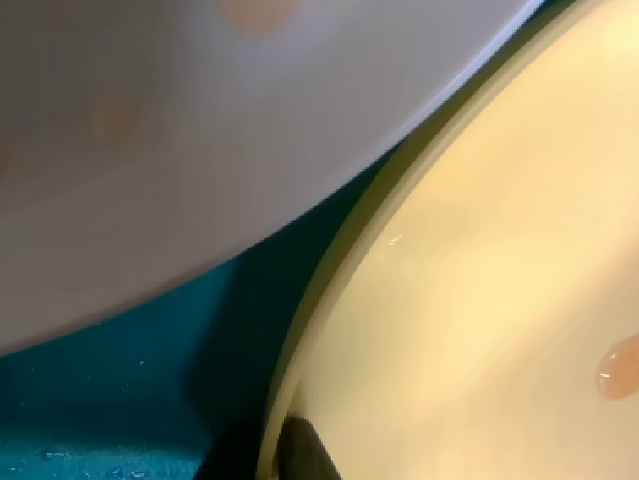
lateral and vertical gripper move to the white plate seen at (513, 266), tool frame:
4.1 centimetres right, 3.1 centimetres up
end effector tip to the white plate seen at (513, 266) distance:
5.2 centimetres
